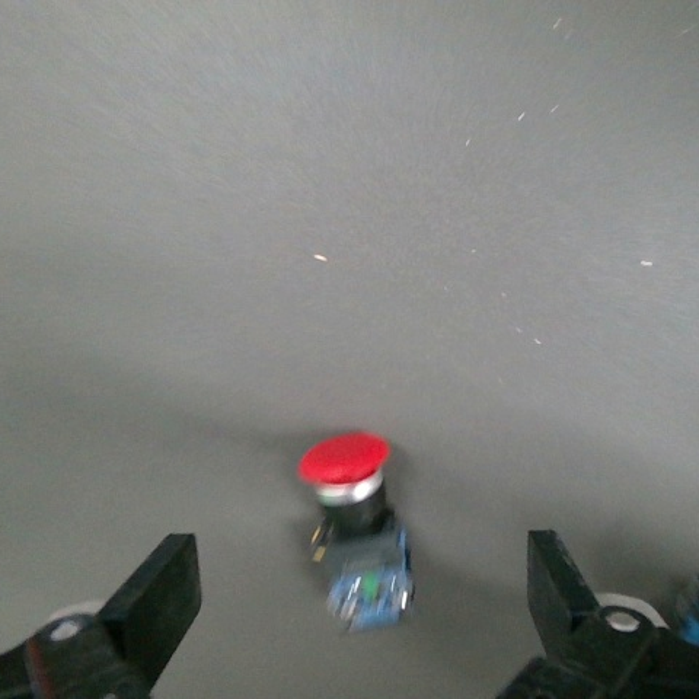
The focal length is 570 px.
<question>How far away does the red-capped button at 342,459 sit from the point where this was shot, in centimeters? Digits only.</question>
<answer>23.7</answer>
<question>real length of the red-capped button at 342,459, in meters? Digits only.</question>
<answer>0.039</answer>
